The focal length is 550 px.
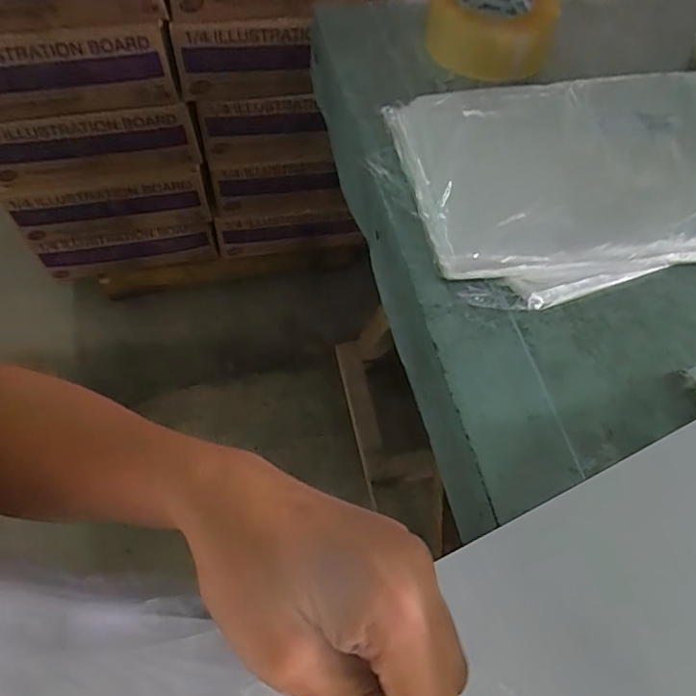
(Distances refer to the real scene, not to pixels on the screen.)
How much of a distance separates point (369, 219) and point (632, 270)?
0.793ft

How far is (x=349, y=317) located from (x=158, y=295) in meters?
0.582

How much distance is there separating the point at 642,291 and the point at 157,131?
1.067 metres

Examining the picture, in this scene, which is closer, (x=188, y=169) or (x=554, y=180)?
(x=554, y=180)

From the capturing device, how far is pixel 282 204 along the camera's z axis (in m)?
1.401

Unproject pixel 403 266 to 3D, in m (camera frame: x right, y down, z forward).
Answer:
(0.048, -0.068, 0.474)

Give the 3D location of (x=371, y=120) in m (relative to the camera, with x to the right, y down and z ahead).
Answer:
(0.024, -0.226, 0.577)

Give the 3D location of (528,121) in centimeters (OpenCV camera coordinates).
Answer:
(17.0, -21.1, 53.3)

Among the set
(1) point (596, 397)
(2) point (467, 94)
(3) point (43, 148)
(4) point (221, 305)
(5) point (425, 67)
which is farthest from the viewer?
(4) point (221, 305)

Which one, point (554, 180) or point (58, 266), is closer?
point (554, 180)

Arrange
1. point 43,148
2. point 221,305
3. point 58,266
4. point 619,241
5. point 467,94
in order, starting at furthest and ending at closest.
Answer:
1. point 221,305
2. point 58,266
3. point 43,148
4. point 467,94
5. point 619,241

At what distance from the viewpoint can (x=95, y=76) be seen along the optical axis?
112.4 cm

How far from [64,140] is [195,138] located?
255 mm

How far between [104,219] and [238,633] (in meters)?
1.319

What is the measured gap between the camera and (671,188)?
49.0 cm

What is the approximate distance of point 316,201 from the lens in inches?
55.17

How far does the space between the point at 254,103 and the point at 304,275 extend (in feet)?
1.611

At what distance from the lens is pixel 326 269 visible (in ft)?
5.276

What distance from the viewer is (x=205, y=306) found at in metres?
1.658

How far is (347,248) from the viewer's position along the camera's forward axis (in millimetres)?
1551

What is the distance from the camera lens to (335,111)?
2.045 ft

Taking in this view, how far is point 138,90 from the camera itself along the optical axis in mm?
1156

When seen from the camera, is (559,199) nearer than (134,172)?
Yes
